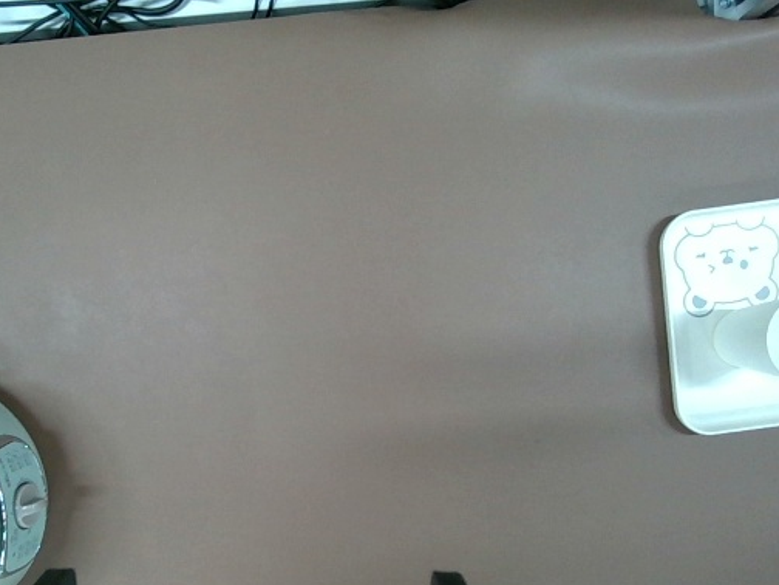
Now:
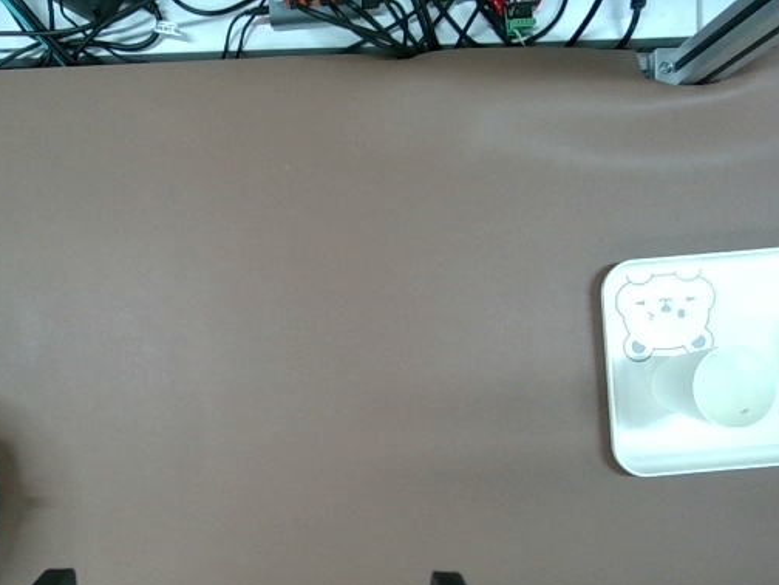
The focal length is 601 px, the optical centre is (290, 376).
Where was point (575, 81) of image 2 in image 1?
[628, 22]
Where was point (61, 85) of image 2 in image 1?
[85, 56]
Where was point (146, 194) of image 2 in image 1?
[181, 166]
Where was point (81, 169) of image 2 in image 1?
[112, 144]
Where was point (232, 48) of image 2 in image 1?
[262, 7]
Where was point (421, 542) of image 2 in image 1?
[480, 511]
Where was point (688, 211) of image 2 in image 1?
[751, 155]
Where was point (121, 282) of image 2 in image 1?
[160, 260]
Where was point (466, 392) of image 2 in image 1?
[521, 356]
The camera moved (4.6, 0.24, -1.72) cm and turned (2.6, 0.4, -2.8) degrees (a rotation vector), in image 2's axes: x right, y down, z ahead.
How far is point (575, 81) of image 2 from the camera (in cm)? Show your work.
Match in image 1: (628, 22)
Lens distortion: small
Corrected for the turn = (628, 22) rotated by (-2.6, -0.4, 2.8) degrees = (630, 75)
Parallax in x = 630 - 575 = 55 px
Pixels from centre = 630 - 290 = 340 px
Depth = (focal length * move right - pixels from centre * move ahead) / parallax = (601 * 4.6 - 340 * (-1.72)) / 55 = (2764.6 - (-584.8)) / 55 = 3349.4 / 55 = 60.9 cm
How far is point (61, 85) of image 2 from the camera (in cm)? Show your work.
Match in image 1: (85, 56)
Lens distortion: small
Corrected for the turn = (85, 56) rotated by (-2.6, -0.4, 2.8) degrees = (100, 80)
Parallax in x = 100 - 61 = 39 px
Pixels from centre = 100 - 290 = -190 px
Depth = (focal length * move right - pixels from centre * move ahead) / parallax = (601 * 4.6 - (-190) * (-1.72)) / 39 = (2764.6 - 326.8) / 39 = 2437.8 / 39 = 62.5 cm
